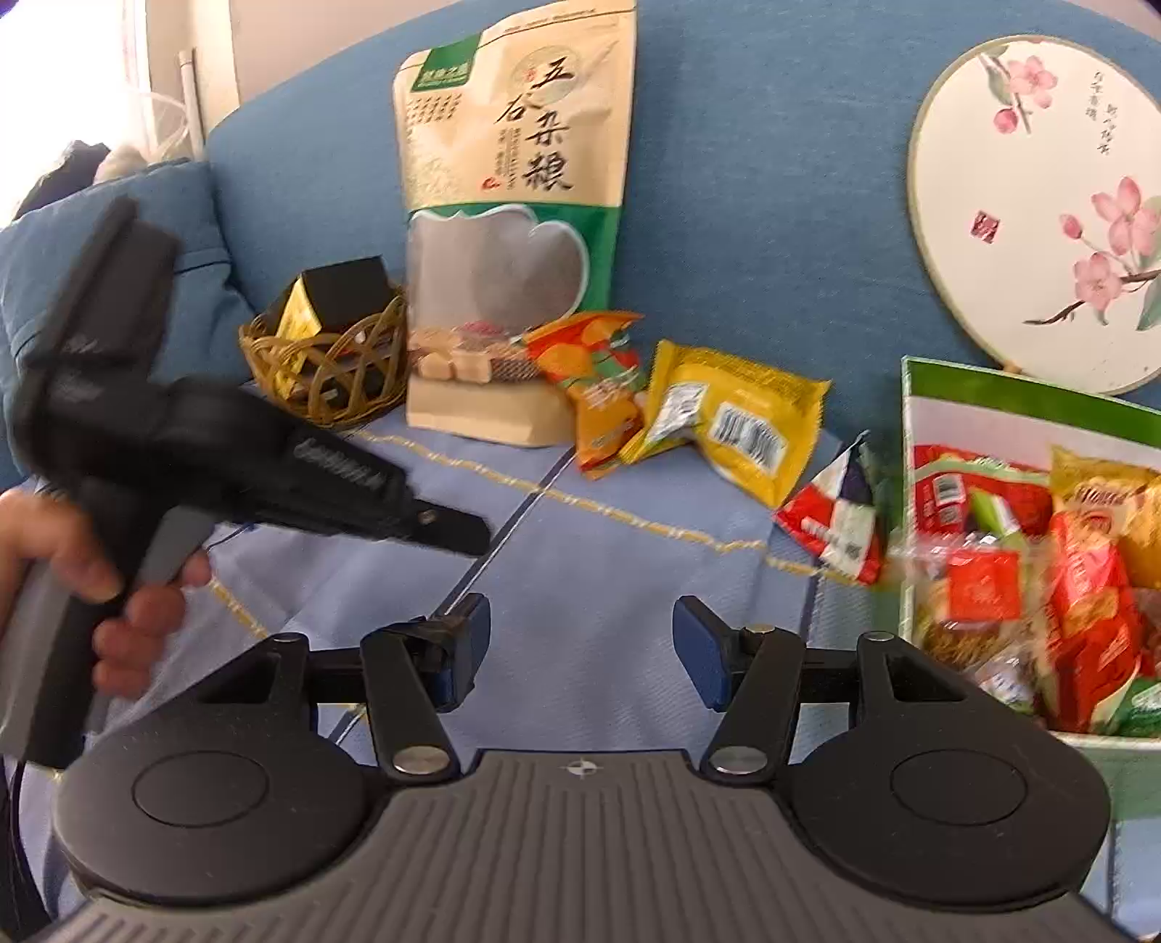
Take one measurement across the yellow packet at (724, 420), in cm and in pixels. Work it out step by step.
Actual size: about 9.8 cm
Edges: (647, 397), (812, 448)
Size in pixels = sqrt((812 - 647)^2 + (448 - 397)^2) = 173 px
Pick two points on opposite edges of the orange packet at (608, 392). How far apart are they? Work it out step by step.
Actual size: about 7.7 cm
Edges: (574, 314), (629, 438)
Size in pixels = sqrt((629 - 574)^2 + (438 - 314)^2) = 136 px
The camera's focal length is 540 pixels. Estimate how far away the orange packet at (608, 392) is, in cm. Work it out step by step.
Depth = focal length * actual size / size in pixels = 540 * 7.7 / 136 = 30.6 cm
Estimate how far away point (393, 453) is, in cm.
33.9
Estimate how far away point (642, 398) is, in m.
0.314
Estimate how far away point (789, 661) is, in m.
0.083
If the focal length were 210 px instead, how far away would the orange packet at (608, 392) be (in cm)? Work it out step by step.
Depth = focal length * actual size / size in pixels = 210 * 7.7 / 136 = 11.9 cm
